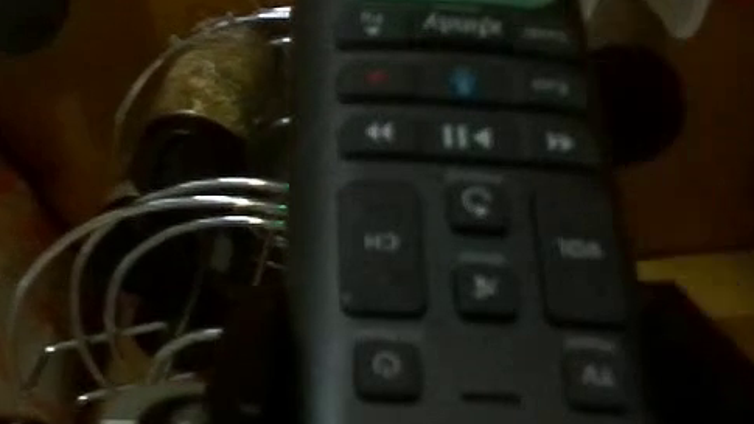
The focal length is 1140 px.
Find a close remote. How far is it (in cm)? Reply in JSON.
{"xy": [457, 258], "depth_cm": 14.5}
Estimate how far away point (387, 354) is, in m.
0.136
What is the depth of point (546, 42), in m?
0.165
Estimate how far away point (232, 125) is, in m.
0.448
